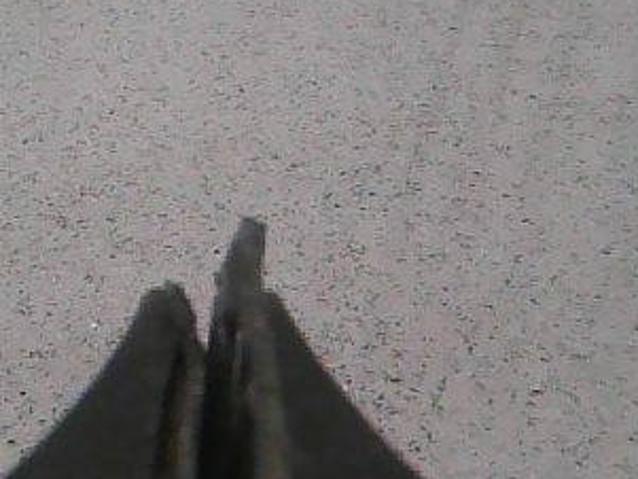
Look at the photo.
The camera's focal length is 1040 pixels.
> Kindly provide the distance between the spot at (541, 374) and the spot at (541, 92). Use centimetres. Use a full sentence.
The segment joining the spot at (541, 374) and the spot at (541, 92) has a length of 19 centimetres.
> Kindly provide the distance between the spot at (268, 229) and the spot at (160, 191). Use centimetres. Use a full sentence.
The segment joining the spot at (268, 229) and the spot at (160, 191) has a length of 5 centimetres.
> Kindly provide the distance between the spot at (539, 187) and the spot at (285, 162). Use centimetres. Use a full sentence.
The segment joining the spot at (539, 187) and the spot at (285, 162) has a length of 11 centimetres.
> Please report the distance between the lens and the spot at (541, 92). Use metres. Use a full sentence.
From the lens, the spot at (541, 92) is about 0.51 metres away.
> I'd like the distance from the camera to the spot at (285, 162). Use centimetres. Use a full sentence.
The camera is separated from the spot at (285, 162) by 46 centimetres.
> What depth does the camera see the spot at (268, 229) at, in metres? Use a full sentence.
The estimated depth of the spot at (268, 229) from the camera is 0.42 metres.
